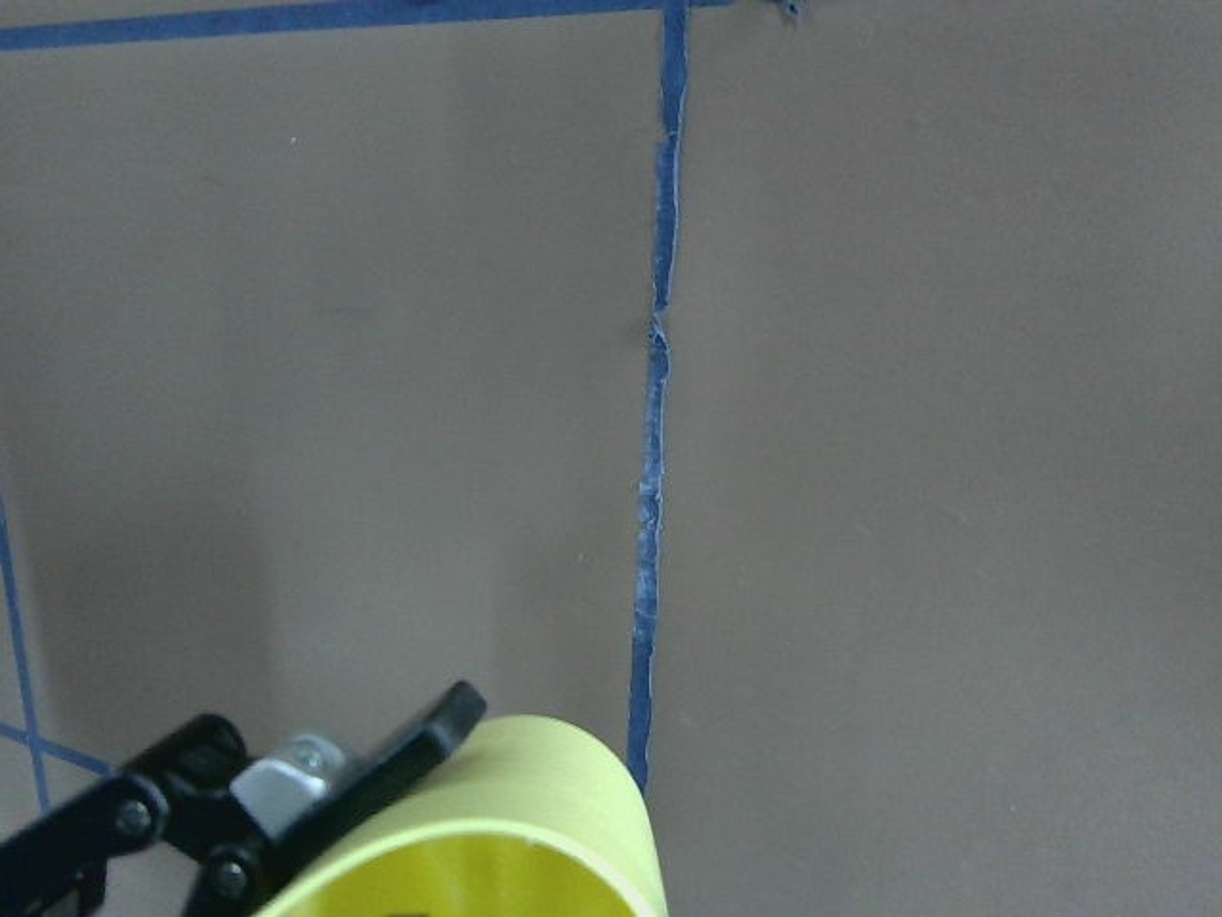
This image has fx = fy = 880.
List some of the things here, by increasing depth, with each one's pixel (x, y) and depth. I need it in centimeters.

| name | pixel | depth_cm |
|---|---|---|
| blue tape | [669, 159] | 30.2 |
| blue tape | [98, 767] | 51.5 |

